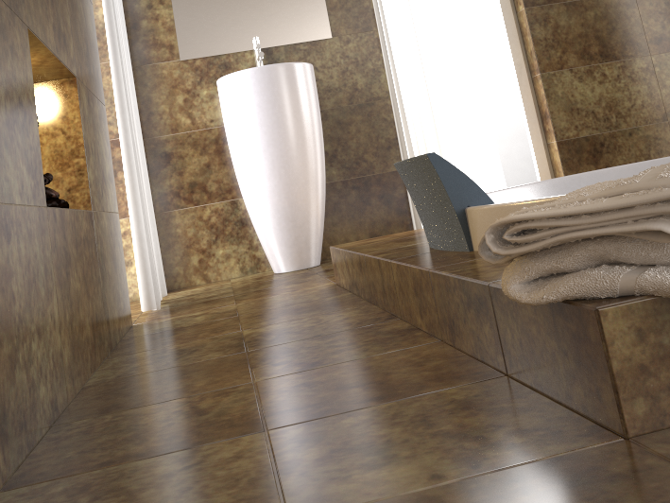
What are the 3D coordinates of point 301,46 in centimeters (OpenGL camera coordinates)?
(-17, 100, -401)

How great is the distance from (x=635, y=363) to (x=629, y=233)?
0.42 feet

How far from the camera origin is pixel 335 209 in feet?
13.3

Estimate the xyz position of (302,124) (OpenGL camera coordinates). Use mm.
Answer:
(-143, 550, -3612)

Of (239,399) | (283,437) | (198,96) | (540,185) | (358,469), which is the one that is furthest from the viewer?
(198,96)

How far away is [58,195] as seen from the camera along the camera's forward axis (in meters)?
1.87

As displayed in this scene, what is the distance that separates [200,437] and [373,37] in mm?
3165

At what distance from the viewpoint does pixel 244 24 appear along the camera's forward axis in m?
3.95

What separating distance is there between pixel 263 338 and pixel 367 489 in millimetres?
1109

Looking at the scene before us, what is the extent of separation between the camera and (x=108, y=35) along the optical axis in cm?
285

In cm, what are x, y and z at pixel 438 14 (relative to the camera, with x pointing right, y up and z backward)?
(54, 119, -406)

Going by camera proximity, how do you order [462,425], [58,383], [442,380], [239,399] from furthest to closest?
1. [58,383]
2. [239,399]
3. [442,380]
4. [462,425]

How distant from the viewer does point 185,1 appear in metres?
3.91

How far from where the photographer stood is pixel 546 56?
13.7 ft

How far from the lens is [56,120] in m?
2.14

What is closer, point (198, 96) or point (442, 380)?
point (442, 380)

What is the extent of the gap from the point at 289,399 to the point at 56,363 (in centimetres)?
48

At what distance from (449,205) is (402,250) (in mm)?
387

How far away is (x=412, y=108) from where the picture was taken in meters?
4.05

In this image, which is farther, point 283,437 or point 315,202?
point 315,202

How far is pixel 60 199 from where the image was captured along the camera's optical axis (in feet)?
5.98

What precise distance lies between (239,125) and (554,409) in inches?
109

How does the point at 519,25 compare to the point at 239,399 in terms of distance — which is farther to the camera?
the point at 519,25
